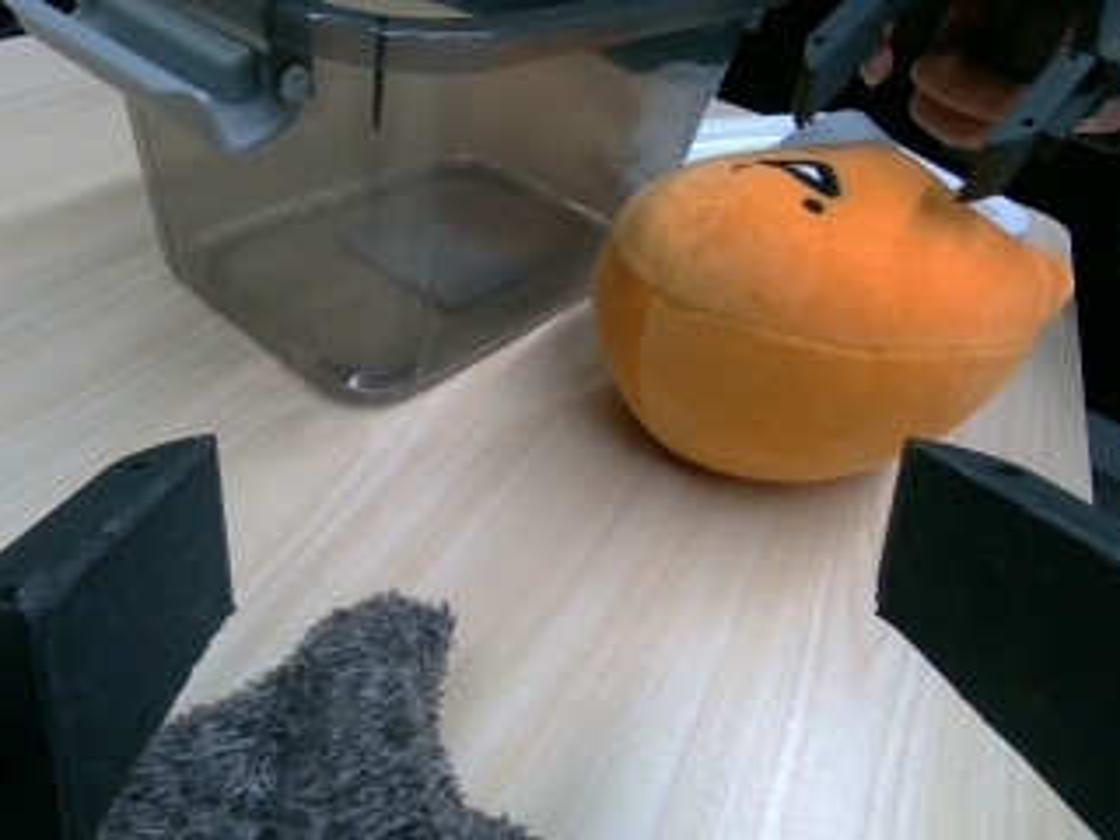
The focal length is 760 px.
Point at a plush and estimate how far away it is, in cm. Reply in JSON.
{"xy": [824, 306], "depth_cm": 20.3}
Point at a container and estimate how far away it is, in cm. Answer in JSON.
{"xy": [400, 148], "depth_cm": 19.2}
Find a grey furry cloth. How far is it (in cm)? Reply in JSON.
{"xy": [302, 761], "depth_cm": 14.6}
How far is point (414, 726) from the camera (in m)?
0.15
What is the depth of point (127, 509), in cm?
7.4
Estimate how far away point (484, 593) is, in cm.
21.5
